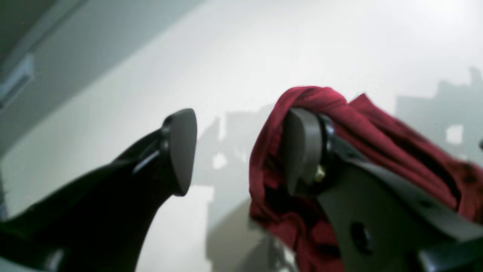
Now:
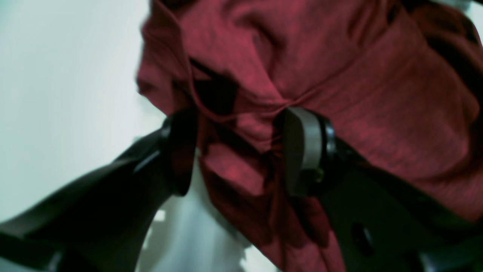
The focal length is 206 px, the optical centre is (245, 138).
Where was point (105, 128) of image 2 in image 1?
[229, 199]
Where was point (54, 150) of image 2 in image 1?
[194, 206]
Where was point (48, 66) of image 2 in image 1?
[201, 154]
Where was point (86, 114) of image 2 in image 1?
[219, 188]
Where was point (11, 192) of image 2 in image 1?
[159, 226]
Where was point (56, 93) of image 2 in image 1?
[203, 171]
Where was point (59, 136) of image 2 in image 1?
[199, 198]
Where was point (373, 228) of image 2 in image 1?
on the gripper
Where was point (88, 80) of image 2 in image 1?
[224, 168]
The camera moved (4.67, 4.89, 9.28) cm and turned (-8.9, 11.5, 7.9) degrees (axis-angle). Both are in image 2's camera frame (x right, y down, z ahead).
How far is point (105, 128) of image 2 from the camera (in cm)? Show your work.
In image 1: (229, 199)
Lens distortion: small
Corrected for the turn = (229, 199) rotated by (8.9, -11.5, -7.9) degrees = (194, 171)
Shift in x = 194 - 105 = 89 px
Pixels from centre = 194 - 245 = -51 px
Depth = (focal length * move right - pixels from centre * move ahead) / shift = (206 * 4.67 - (-51) * 9.28) / 89 = (962.02 - (-473.28)) / 89 = 1435.3 / 89 = 16.1 cm
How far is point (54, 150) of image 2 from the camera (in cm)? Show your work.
In image 1: (194, 206)
Lens distortion: small
Corrected for the turn = (194, 206) rotated by (8.9, -11.5, -7.9) degrees = (159, 185)
Shift in x = 159 - 54 = 105 px
Pixels from centre = 159 - 245 = -86 px
Depth = (focal length * move right - pixels from centre * move ahead) / shift = (206 * 4.67 - (-86) * 9.28) / 105 = (962.02 - (-798.08)) / 105 = 1760.1 / 105 = 16.8 cm
